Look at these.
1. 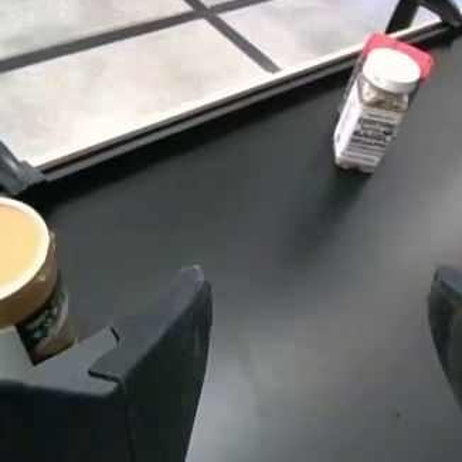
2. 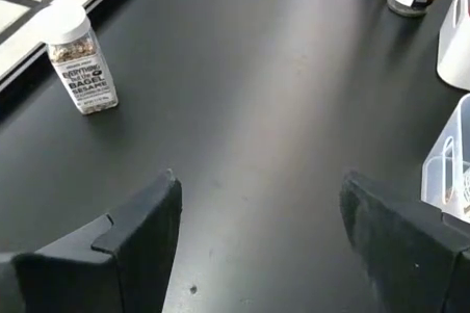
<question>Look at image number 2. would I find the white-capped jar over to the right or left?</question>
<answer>Left</answer>
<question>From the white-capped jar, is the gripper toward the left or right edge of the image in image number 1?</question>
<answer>Left</answer>
